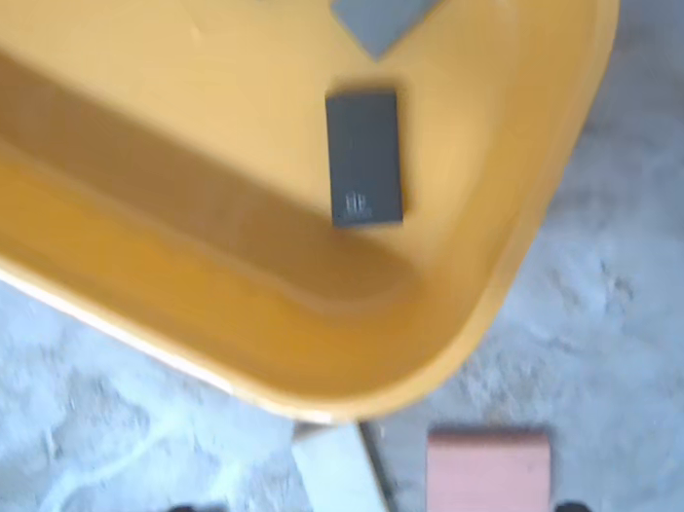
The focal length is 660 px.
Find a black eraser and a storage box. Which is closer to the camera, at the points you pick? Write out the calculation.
Black eraser: pixel (364, 158), depth ≈ 22.8 cm
Storage box: pixel (116, 326), depth ≈ 17.4 cm
Compare the depths: 17.4 < 22.8
Closer to the camera: storage box
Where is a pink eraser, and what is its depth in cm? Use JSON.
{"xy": [489, 472], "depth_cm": 23.4}
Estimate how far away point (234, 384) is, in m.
0.175
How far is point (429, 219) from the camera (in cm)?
23.8
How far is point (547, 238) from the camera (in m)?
0.243
